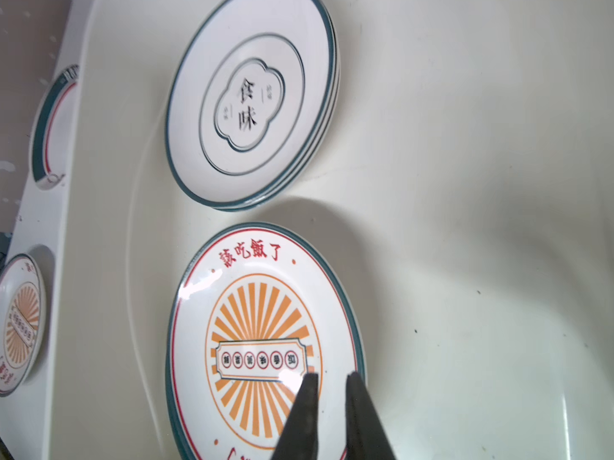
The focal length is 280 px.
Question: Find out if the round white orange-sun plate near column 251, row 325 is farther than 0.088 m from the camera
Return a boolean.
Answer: true

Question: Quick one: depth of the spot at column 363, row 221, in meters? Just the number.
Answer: 0.196

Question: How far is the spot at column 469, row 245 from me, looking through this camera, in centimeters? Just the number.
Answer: 15.9

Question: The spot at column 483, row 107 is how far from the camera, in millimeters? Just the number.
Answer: 163

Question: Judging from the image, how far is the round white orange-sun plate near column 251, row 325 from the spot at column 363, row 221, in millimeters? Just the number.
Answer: 109

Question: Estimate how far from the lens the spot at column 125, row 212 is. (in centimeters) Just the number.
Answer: 25.8

